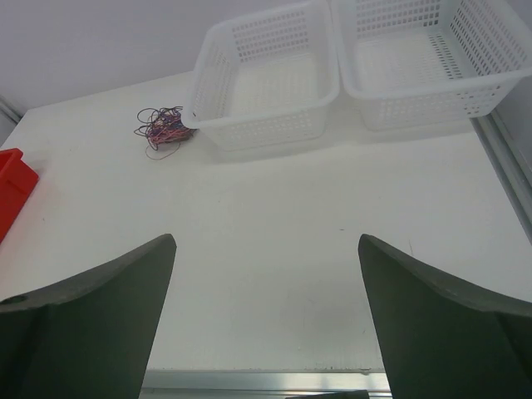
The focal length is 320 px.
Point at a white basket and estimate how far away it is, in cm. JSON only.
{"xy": [267, 83], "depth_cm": 73.1}
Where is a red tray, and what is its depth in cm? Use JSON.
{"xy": [19, 179], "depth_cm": 69.3}
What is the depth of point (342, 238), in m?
0.46
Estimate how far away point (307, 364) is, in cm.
38.0
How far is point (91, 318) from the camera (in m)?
0.08
